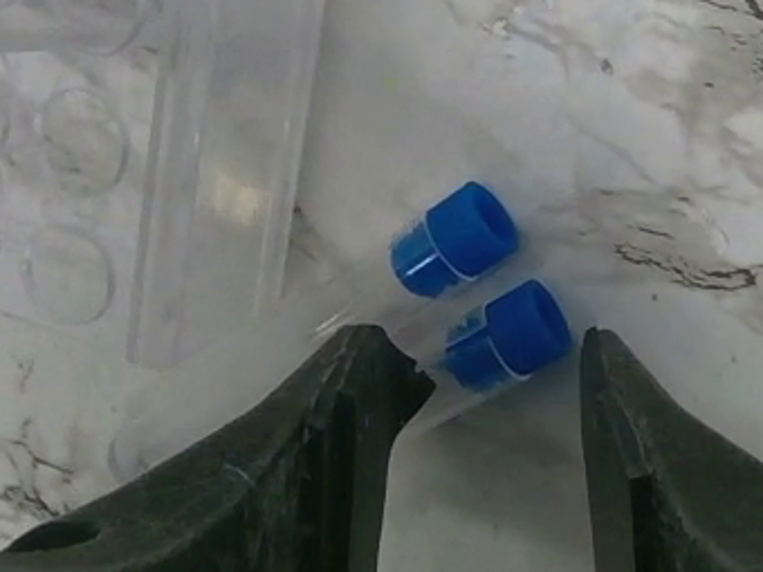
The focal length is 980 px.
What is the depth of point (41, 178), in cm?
17.0
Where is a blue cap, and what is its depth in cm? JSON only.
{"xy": [463, 238], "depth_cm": 14.5}
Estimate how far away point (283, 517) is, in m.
0.081
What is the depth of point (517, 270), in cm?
15.4
